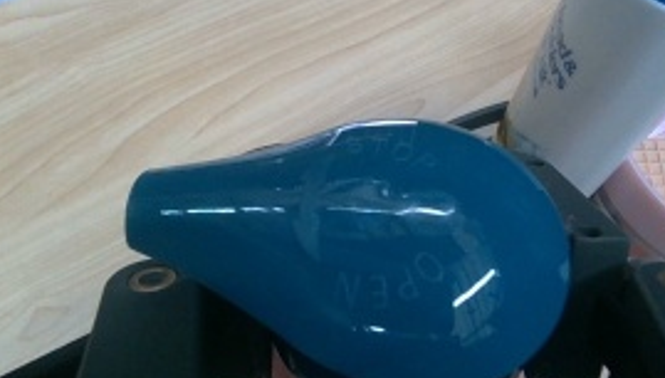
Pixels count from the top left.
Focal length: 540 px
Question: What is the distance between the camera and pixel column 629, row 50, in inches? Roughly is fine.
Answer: About 5 in.

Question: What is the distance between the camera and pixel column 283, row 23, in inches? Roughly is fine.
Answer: About 12 in.

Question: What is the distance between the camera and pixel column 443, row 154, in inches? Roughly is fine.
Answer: About 3 in.

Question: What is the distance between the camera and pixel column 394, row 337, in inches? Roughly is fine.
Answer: About 3 in.

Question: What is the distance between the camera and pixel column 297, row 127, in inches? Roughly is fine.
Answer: About 11 in.

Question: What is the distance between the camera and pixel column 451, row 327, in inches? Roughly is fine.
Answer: About 3 in.

